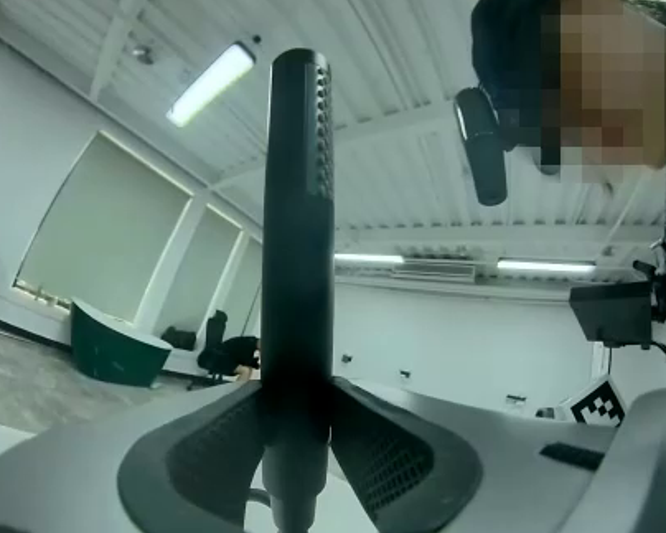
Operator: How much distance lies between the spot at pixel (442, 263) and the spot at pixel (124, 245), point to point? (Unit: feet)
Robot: Looks like 14.8 feet.
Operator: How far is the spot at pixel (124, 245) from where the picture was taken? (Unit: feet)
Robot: Close to 8.2 feet.
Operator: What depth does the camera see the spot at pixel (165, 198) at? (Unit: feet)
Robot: Around 9.6 feet.
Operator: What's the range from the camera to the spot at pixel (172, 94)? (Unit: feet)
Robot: Its depth is about 6.2 feet.
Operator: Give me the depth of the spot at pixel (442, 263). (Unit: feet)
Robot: About 12.5 feet from the camera.
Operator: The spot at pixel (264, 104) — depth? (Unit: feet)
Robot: About 6.5 feet from the camera.
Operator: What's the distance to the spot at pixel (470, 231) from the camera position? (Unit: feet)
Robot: Roughly 9.7 feet.
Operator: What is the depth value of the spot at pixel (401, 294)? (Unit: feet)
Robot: The camera is 15.6 feet from the spot at pixel (401, 294).
